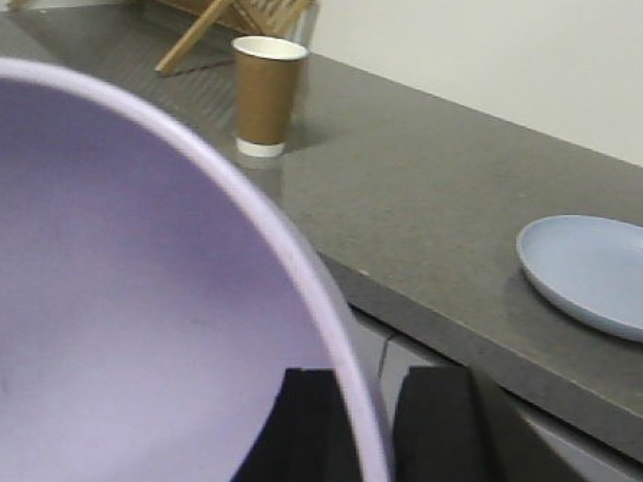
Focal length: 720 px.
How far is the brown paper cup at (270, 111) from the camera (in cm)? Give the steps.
Physical span ≈ 14.8 cm
Edges: (270, 38), (270, 155)
Span in pixels = 155 − 38 = 117 px
Depth = focal length × physical span / span in pixels = 720 × 14.8 / 117 = 91.1 cm
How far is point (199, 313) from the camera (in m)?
0.150
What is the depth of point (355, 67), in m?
1.354
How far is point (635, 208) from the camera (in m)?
0.934
